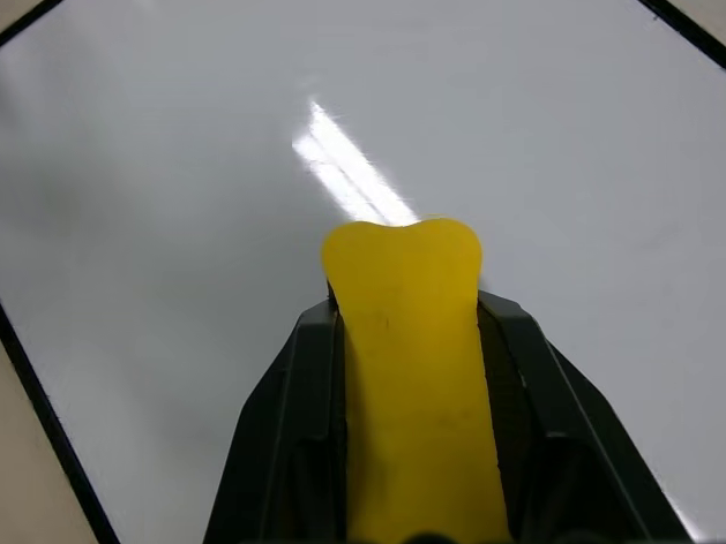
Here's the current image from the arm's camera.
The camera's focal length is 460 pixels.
[request] Report the depth value at the point at (105, 506).
[reply] 0.119 meters.
[request] From where this photo was taken, how far away is the point at (525, 361)?
[reply] 0.070 meters.
[request] Give me the depth of the point at (42, 429).
[reply] 0.124 meters.
[request] Estimate depth: the point at (371, 483).
[reply] 0.076 meters.
[request] For this image, determine the depth of the point at (387, 188).
[reply] 0.128 meters.
[request] Distance from camera to the point at (364, 157): does it exceed 0.21 meters? (yes/no)
[reply] No.
